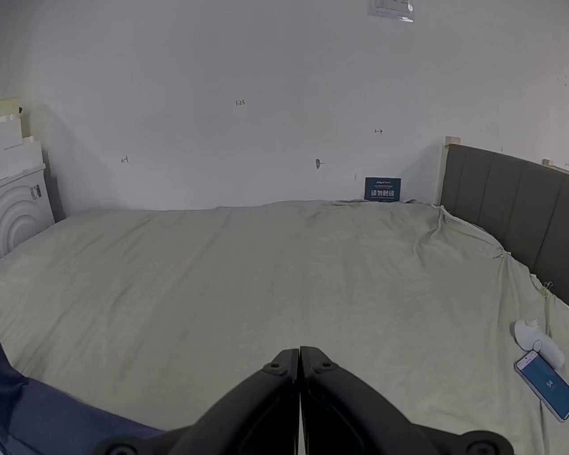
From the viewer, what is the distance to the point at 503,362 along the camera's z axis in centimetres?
27.7

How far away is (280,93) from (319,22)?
0.38 metres

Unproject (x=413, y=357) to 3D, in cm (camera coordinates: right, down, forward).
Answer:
(20.7, 21.1, 33.9)

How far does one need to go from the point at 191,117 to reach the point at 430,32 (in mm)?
1186

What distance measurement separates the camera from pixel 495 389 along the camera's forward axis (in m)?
0.24

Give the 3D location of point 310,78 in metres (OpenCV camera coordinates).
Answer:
(0.099, -0.644, 0.971)

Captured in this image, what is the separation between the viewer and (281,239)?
76.6 cm

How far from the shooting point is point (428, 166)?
1073mm

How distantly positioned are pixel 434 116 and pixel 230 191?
3.397 ft

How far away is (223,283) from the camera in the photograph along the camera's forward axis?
564 mm

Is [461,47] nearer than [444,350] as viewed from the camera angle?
No

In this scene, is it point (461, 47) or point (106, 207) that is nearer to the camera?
point (461, 47)

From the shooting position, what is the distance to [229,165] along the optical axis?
1133 mm

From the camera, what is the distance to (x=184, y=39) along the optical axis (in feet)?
3.00

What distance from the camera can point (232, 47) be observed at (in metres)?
0.93

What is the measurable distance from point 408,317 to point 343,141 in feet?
2.79

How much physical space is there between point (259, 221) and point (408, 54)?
39.36 inches

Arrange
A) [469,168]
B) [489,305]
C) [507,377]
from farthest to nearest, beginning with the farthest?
[469,168], [489,305], [507,377]

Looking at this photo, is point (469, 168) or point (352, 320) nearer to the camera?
point (352, 320)

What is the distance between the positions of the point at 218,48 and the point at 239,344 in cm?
115.2

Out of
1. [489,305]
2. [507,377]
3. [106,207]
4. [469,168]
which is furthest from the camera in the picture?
[106,207]

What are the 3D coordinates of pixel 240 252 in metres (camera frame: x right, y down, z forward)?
(-0.125, 0.068, 0.702)

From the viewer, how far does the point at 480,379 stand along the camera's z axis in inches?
10.49
